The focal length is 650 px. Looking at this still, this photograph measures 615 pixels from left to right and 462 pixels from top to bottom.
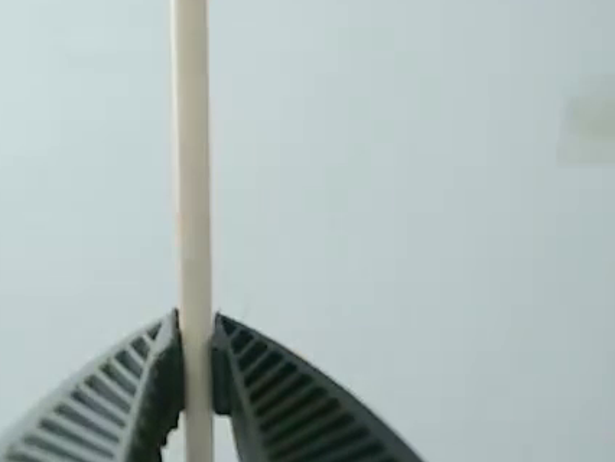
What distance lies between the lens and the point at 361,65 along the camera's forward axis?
0.541 metres

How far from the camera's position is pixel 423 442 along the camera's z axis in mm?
565

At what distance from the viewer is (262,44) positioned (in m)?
0.531

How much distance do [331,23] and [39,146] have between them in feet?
0.844

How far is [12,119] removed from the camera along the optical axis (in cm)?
50.5

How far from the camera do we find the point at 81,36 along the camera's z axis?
50.6 centimetres

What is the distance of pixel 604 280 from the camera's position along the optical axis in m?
0.572

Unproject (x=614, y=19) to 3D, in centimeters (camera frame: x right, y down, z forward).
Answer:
(25.2, -17.5, 55.9)

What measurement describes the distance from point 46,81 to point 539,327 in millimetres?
453

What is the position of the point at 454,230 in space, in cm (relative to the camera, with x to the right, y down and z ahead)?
(12.2, -0.1, 55.7)

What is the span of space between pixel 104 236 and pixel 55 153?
0.077 m

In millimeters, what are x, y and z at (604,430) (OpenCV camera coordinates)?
(249, 168, 579)

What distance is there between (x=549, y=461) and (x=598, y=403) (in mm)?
64

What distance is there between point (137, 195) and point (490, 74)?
306 millimetres

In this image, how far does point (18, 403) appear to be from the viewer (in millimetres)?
521

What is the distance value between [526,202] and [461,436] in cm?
20.4

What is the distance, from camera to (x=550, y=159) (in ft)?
1.843

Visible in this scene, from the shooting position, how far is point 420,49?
0.545 meters
